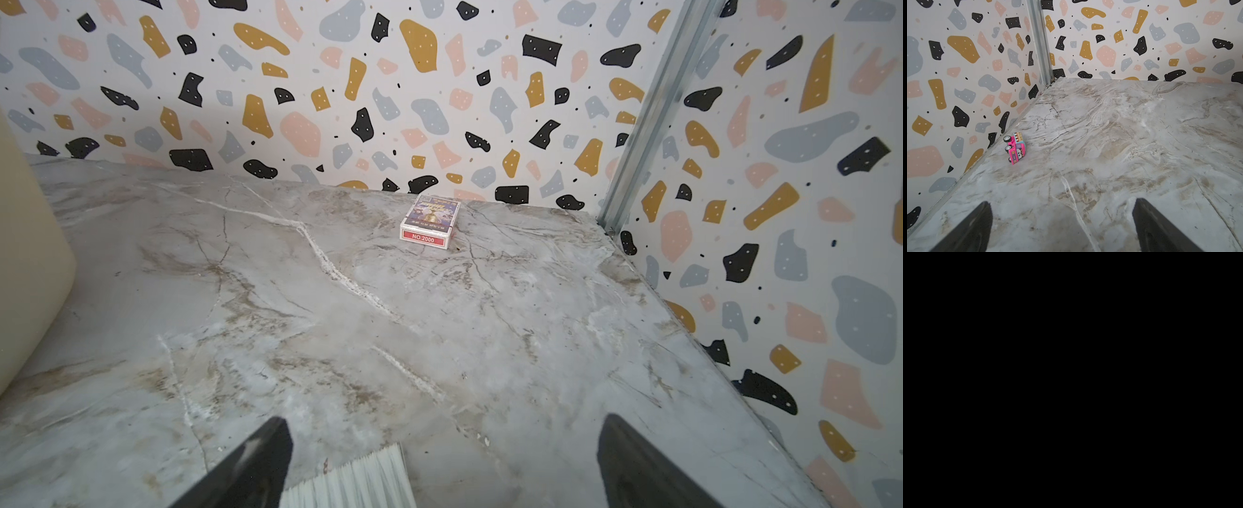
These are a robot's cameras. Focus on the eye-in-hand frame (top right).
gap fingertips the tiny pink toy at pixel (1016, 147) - 0.19 m.
